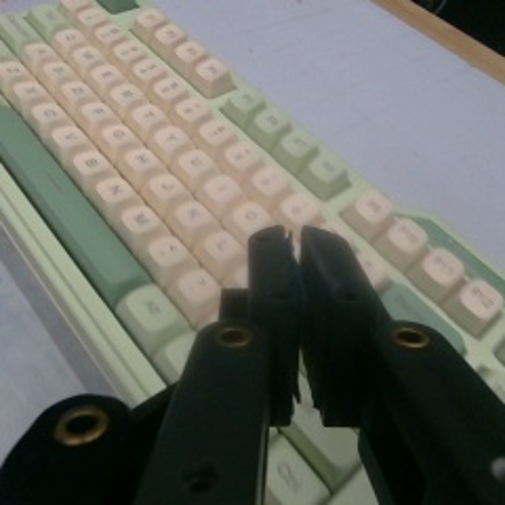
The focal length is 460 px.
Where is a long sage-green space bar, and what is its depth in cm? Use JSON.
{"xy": [116, 274], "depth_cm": 16.6}
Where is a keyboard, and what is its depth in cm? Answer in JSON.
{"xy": [133, 158], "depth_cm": 20.0}
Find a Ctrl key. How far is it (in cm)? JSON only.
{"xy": [304, 482], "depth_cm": 13.4}
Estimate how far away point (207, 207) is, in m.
0.196
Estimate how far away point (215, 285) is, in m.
0.169
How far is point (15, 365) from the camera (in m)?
0.167
